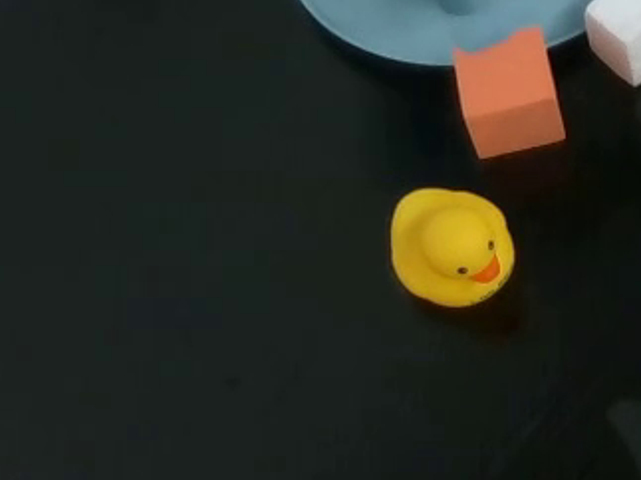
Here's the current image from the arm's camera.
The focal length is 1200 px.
[INFO] est. distance point (370, 56) to point (74, 381) (meters): 0.204
[INFO] depth reading for point (370, 56) (meters): 0.571
[INFO] camera-to-point (217, 92) distance (meters): 0.586
[INFO] distance camera to point (84, 395) (meters): 0.525
[INFO] distance camera to point (372, 213) (meters): 0.529
[INFO] point (592, 389) depth (from camera) (meters): 0.467
[INFO] point (74, 381) depth value (meters): 0.530
